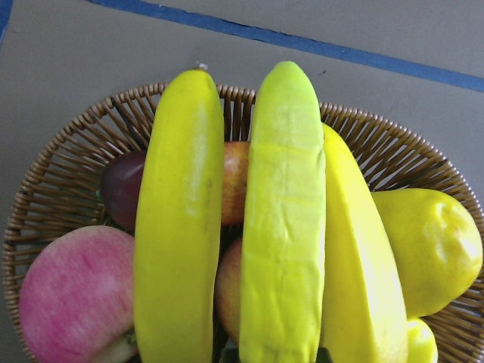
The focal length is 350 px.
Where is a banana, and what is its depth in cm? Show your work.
Location: (177, 232)
Opposite edges: (137, 214), (220, 219)
Size in the image = sqrt((220 - 137)**2 + (219 - 214)**2) = 83 px
Physical size ~ 3.8 cm
Depth = focal length * physical size / size in the image = 350 * 3.8 / 83 = 16.0 cm
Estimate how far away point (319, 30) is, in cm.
26.1
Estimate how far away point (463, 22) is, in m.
0.262
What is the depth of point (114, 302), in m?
0.178
